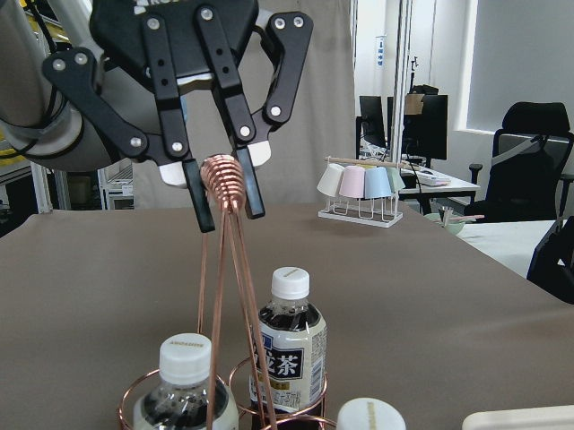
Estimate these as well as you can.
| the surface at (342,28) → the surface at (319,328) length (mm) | 1828 |
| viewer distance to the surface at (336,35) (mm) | 1893 |
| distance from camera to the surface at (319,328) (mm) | 336 |
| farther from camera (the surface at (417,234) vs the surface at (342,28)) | surface at (342,28) |
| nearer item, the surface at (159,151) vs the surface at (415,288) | surface at (159,151) |
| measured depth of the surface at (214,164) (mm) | 205 |
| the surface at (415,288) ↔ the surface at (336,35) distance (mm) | 1455 |
